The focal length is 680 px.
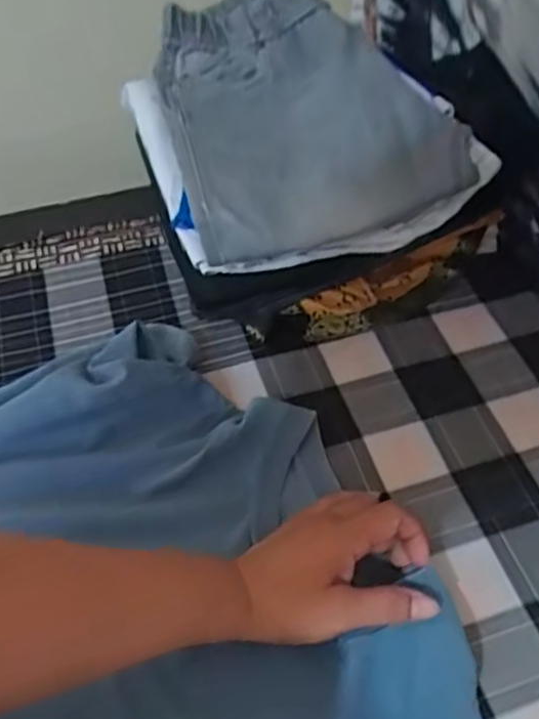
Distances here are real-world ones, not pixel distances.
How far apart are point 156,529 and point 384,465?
172mm

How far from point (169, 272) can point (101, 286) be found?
6.3 centimetres

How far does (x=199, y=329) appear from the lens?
1.923ft

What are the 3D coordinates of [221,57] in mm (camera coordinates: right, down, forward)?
(-42, -267, 596)

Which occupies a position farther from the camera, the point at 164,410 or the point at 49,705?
the point at 164,410

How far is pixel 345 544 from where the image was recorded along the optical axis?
0.40m

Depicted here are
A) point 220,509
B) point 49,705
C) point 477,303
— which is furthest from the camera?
point 477,303

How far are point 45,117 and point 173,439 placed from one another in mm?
489

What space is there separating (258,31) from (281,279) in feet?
0.81

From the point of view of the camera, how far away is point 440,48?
68.2cm

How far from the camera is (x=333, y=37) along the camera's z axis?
1.943 ft

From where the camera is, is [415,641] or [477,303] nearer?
[415,641]

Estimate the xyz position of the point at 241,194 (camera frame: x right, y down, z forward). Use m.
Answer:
(-0.021, -0.123, 0.503)

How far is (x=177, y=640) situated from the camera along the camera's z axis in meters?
0.36

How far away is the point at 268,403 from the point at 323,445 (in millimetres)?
52

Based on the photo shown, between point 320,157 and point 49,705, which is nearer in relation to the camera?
point 49,705

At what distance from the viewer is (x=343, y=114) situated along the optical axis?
553 mm

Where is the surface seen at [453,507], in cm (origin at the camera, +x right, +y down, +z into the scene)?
(13.1, 10.5, 47.9)

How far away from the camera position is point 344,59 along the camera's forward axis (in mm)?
576

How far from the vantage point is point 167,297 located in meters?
0.62

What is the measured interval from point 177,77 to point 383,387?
32.0 cm

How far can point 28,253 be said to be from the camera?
2.154 feet

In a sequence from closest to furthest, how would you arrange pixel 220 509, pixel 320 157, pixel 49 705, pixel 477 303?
pixel 49 705
pixel 220 509
pixel 320 157
pixel 477 303
